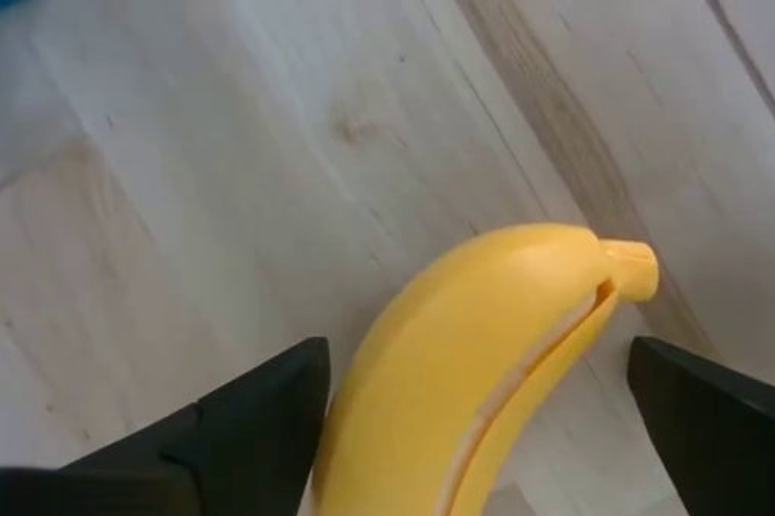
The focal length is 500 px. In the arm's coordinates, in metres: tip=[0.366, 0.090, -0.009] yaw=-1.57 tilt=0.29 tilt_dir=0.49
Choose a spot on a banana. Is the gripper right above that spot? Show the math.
Banana: pixel (475, 342)
Going straight down, the gripper lands at: (496, 358)
Offset right in the image ~ -0.002 m
Offset up in the image ~ 0.010 m
Image right, in the arm's axes = (cos(yaw), sin(yaw)) = (cos(-1.57), sin(-1.57)) = (0.001, -1.000)
Image up, in the arm's axes = (-sin(yaw), cos(yaw)) = (1.000, 0.001)
Move = offset right * image right + offset up * image up = -0.002 * (0.001, -1.000) + 0.010 * (1.000, 0.001) = (0.010, 0.002) m
Target = tip + move = (0.366, 0.090) + (0.010, 0.002) = (0.376, 0.092) m
Distance to move = sqrt(0.010**2 + 0.002**2) = 0.010 m
Lined up (within 0.02 m)? 0.010 < 0.02, so yes
